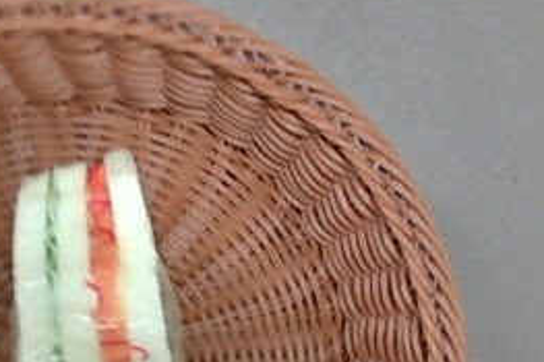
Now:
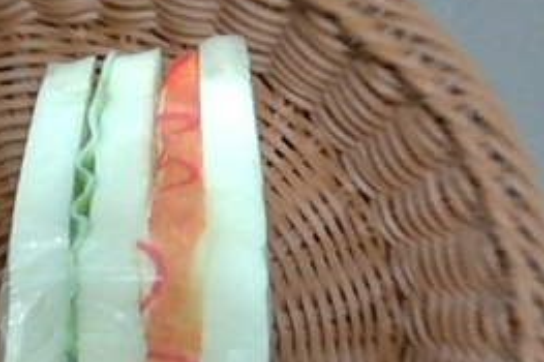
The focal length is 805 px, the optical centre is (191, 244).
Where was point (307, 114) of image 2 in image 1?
[243, 151]
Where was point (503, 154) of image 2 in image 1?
[386, 167]
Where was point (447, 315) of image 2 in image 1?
[368, 293]
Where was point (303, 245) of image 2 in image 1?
[251, 252]
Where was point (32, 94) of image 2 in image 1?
[28, 159]
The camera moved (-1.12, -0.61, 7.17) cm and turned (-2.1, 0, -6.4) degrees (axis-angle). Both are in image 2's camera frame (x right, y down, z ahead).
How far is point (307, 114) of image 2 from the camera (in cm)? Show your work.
Same point in image 1: (243, 151)
Lens distortion: small
With the camera's turn undone = (243, 151) rotated by (2.1, 0, 6.4) degrees = (255, 127)
Disparity in x = 255 - 307 = -52 px
Pixels from centre = 255 - 191 = 64 px
Depth = (focal length × move right - pixels from centre × move ahead) / disparity = (805 × (-1.12) - 64 × 7.17) / (-52) = (-901.6 - 458.88) / (-52) = -1360.48 / (-52) = 26.2 cm
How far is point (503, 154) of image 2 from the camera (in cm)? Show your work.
Same point in image 1: (386, 167)
Lens distortion: small
With the camera's turn undone = (386, 167) rotated by (2.1, 0, 6.4) degrees = (396, 160)
Disparity in x = 396 - 503 = -107 px
Pixels from centre = 396 - 191 = 205 px
Depth = (focal length × move right - pixels from centre × move ahead) / disparity = (805 × (-1.12) - 205 × 7.17) / (-107) = (-901.6 - 1469.85) / (-107) = -2371.45 / (-107) = 22.2 cm
